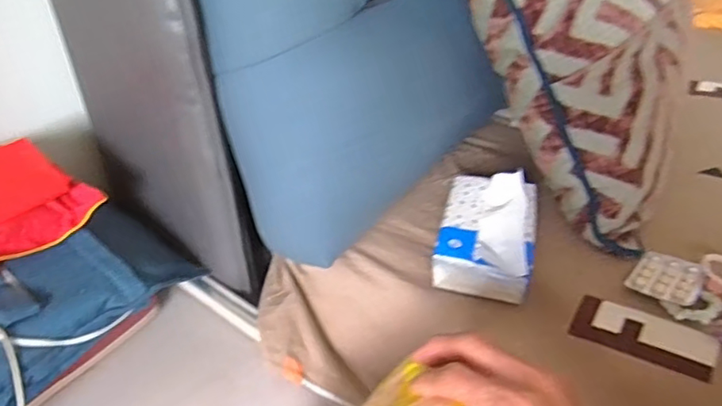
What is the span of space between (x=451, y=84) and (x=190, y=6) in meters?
0.297

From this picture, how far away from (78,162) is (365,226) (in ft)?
1.349

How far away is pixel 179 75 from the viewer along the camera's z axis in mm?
528

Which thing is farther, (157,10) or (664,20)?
(664,20)

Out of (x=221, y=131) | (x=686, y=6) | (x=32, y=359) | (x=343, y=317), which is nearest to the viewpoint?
(x=32, y=359)

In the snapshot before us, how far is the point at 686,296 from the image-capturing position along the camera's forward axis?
0.585 m

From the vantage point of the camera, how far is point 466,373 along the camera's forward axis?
36.6 cm

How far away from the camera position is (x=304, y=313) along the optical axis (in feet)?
2.024

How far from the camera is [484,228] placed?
24.23 inches

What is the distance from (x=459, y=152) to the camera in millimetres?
785

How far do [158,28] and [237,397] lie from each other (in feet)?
1.274

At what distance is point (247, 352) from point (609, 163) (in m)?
0.436

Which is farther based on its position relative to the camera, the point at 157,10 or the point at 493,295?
the point at 493,295

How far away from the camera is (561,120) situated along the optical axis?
0.600m

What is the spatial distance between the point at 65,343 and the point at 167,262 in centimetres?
15.4

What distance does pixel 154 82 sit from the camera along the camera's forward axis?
1.836 feet

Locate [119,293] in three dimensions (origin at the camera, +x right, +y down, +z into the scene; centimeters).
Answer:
(-25.5, 9.6, 55.6)

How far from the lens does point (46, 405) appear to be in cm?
53.7

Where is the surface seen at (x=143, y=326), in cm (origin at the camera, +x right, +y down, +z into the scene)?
(-25.7, 14.6, 62.5)

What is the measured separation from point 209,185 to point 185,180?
0.126ft

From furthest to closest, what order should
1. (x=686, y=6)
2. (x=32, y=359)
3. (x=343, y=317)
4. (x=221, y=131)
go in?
(x=686, y=6) → (x=343, y=317) → (x=221, y=131) → (x=32, y=359)

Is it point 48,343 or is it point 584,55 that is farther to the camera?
point 584,55

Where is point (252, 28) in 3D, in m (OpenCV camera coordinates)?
(-0.106, -0.168, 0.524)
